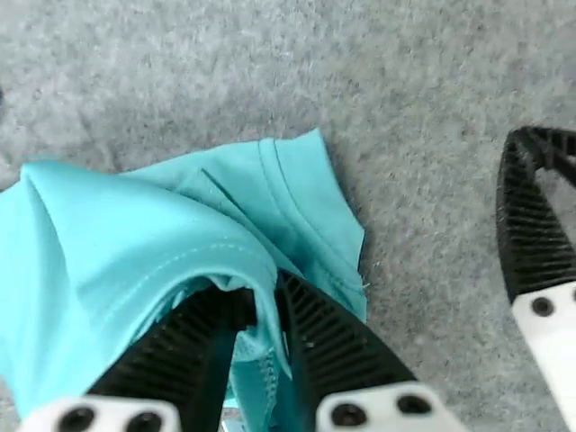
Looking at the spot at column 103, row 103 and the spot at column 223, row 316, the one further back is the spot at column 103, row 103.
The spot at column 223, row 50 sits 17.3 centimetres from the camera.
Between the spot at column 49, row 256 and the spot at column 409, row 364, the one closer to the camera is the spot at column 49, row 256.
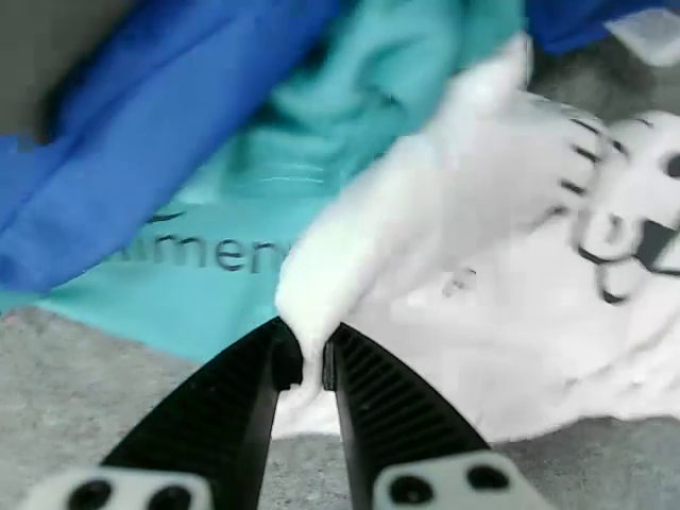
Looking at the teal shirt near column 351, row 118 and the spot at column 194, row 353, the one further back is the spot at column 194, row 353.
The blue shirt near column 160, row 128 sits 11.2 centimetres from the camera.
Between the spot at column 129, row 294 and the spot at column 188, row 428, the one closer to the camera is the spot at column 188, row 428.
